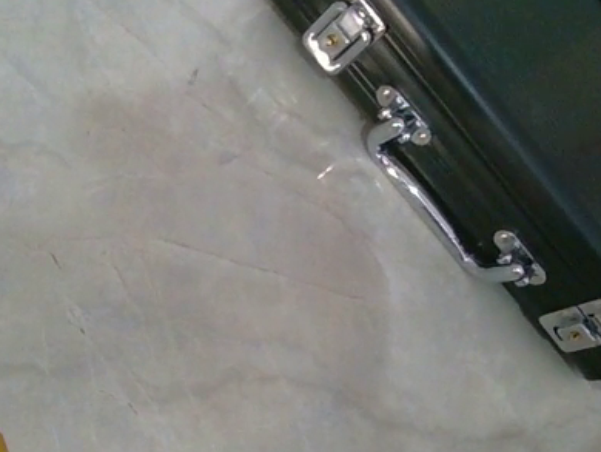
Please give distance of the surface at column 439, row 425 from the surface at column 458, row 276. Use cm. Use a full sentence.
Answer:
A straight line from the surface at column 439, row 425 to the surface at column 458, row 276 would be 8.2 centimeters long.
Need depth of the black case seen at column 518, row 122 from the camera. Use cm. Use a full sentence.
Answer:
In camera coordinates, the black case seen at column 518, row 122 has a depth of 28.4 centimeters.
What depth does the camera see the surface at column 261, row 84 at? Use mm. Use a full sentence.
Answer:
From the lens, the surface at column 261, row 84 is about 298 millimeters away.
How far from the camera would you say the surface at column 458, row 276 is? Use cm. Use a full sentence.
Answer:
The surface at column 458, row 276 appears at a camera distance of 32.8 centimeters.
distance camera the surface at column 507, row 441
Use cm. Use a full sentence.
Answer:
In this image, the depth of the surface at column 507, row 441 is roughly 30.6 centimeters.
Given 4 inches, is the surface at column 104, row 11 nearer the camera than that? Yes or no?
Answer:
no
